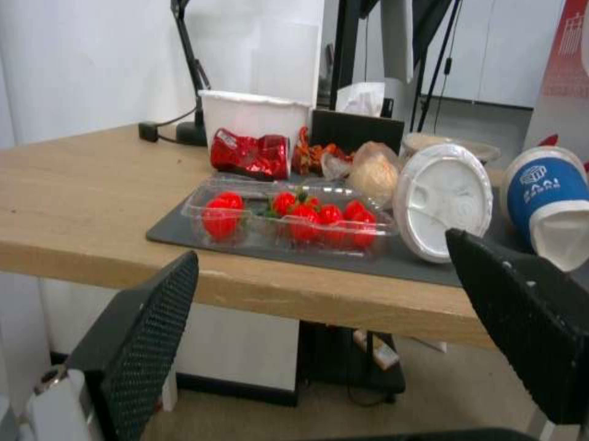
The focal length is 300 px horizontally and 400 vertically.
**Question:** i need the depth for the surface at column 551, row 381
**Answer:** ~68 millimeters

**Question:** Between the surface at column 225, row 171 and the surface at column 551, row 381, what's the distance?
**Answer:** ~437 millimeters

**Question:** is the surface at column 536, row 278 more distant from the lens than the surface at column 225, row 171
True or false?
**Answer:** false

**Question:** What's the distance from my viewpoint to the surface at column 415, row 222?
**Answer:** ~272 millimeters

